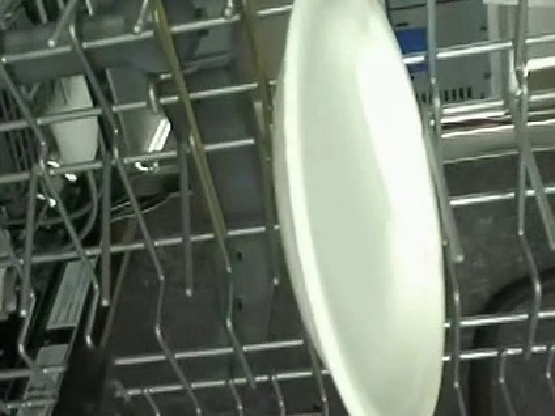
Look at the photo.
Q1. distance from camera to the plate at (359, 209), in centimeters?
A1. Roughly 38.2 centimeters

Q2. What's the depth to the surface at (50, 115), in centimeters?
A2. Roughly 45.1 centimeters

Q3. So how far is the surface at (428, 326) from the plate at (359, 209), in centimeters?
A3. Roughly 6.3 centimeters

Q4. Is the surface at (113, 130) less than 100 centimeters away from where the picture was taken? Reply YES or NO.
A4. YES

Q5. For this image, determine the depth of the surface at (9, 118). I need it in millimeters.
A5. Roughly 467 millimeters

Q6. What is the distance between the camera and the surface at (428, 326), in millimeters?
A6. Roughly 407 millimeters

